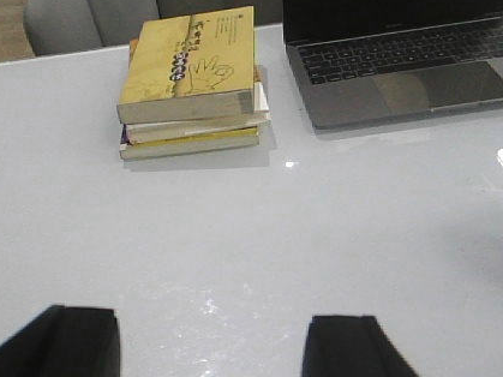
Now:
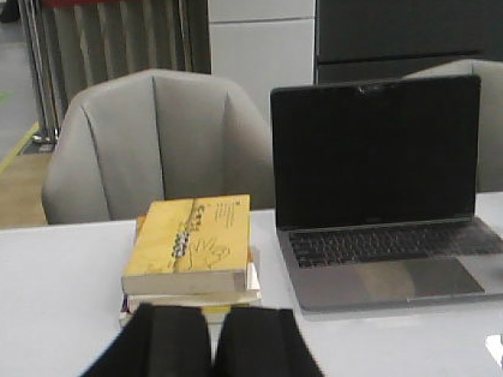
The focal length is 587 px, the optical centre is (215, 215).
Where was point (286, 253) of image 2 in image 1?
[296, 71]
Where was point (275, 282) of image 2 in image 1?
[285, 102]
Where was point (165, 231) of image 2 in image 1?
[161, 52]
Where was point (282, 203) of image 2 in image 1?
[291, 15]
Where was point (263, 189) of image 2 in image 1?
[268, 4]
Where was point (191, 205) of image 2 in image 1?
[188, 23]
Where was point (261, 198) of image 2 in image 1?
[266, 15]
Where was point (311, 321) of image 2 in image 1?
[324, 140]
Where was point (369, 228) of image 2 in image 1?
[388, 36]
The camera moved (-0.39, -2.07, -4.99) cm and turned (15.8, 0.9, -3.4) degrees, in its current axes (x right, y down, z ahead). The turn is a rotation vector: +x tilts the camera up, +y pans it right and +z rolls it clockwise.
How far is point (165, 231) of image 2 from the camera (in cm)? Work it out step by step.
Same point in image 1: (161, 52)
Lens distortion: small
With the camera's turn undone = (161, 52) rotated by (-15.8, -0.9, 3.4) degrees = (159, 215)
Shift in y = 215 - 231 = -16 px
Pixels from centre = 215 - 215 = 0 px
Depth = (focal length * move down - pixels from centre * move ahead) / shift = (587 * (-2.07) - 0 * (-4.99)) / (-16) = (-1215.09 - 0) / (-16) = -1215.09 / (-16) = 75.9 cm
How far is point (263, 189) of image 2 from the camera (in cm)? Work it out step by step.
Same point in image 1: (268, 4)
Lens distortion: small
With the camera's turn undone = (268, 4) rotated by (-15.8, -0.9, 3.4) degrees = (263, 177)
Shift in y = 177 - 189 = -12 px
Pixels from centre = 177 - 215 = -38 px
Depth = (focal length * move down - pixels from centre * move ahead) / shift = (587 * (-2.07) - (-38) * (-4.99)) / (-12) = (-1215.09 - 189.62) / (-12) = -1404.71 / (-12) = 117.1 cm
